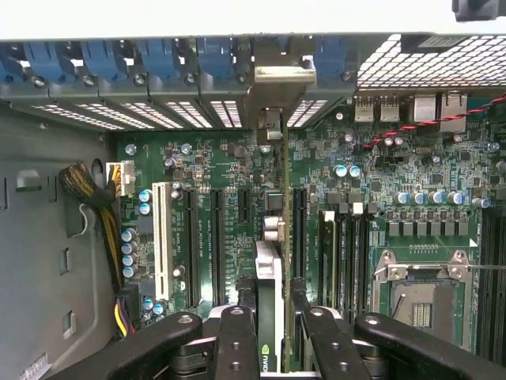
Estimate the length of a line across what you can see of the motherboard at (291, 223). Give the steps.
Physical span ≈ 27.5 cm
Opposite edges: (121, 217), (481, 230)
Span in the image = √((481 - 121)² + (230 - 217)²) = 360 px
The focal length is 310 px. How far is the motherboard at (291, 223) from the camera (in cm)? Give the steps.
Depth = focal length · physical span / span in the image = 310 · 27.5 / 360 = 23.7 cm
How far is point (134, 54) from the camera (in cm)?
11.7
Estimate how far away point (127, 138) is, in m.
0.23
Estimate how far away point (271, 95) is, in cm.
12.6
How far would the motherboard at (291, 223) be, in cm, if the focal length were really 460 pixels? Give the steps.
Depth = focal length · physical span / span in the image = 460 · 27.5 / 360 = 35.1 cm
